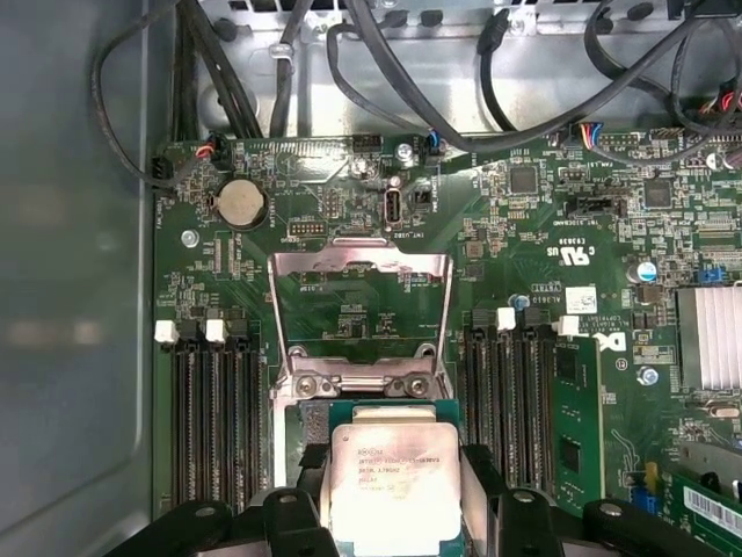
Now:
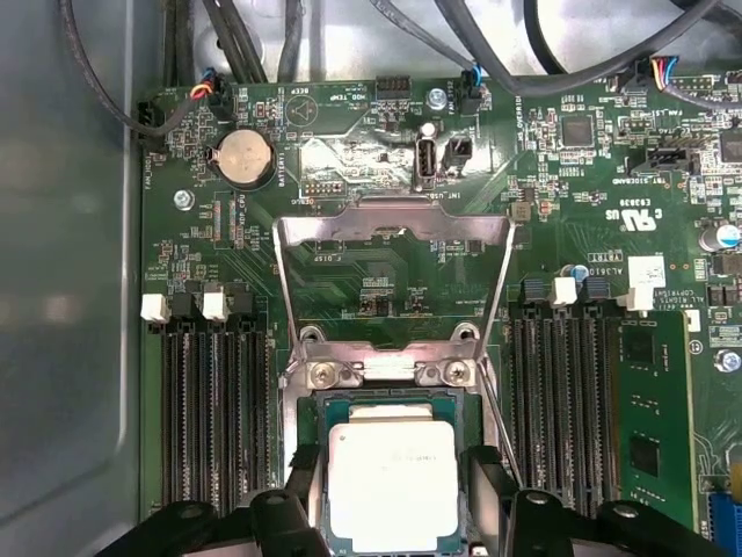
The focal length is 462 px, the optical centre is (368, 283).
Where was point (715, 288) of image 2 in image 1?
[638, 314]
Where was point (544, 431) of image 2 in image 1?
[492, 434]
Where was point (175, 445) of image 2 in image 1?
[182, 445]
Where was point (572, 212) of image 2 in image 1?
[518, 249]
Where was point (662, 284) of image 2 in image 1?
[594, 311]
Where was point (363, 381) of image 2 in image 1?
[340, 392]
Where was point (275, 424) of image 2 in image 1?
[266, 428]
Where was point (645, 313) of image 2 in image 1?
[571, 338]
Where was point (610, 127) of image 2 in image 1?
[551, 176]
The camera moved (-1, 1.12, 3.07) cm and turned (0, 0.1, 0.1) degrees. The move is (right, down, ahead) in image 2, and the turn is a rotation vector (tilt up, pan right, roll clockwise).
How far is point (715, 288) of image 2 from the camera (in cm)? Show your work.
In image 1: (638, 314)
Lens distortion: small
Without the rotation = (638, 314) rotated by (0, -0.1, -0.1) degrees = (637, 313)
Parallax in x = 637 − 715 = -78 px
Pixels from centre = 637 − 368 = 269 px
Depth = (focal length × move right − pixels from centre × move ahead) / parallax = (462 × (-1) − 269 × 3.07) / (-78) = (-462 − 825.83) / (-78) = -1287.83 / (-78) = 16.5 cm
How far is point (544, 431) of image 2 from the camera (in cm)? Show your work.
In image 1: (492, 434)
Lens distortion: small
Without the rotation = (492, 434) rotated by (0, -0.1, -0.1) degrees = (491, 434)
Parallax in x = 491 − 544 = -53 px
Pixels from centre = 491 − 368 = 123 px
Depth = (focal length × move right − pixels from centre × move ahead) / parallax = (462 × (-1) − 123 × 3.07) / (-53) = (-462 − 377.61) / (-53) = -839.61 / (-53) = 15.8 cm
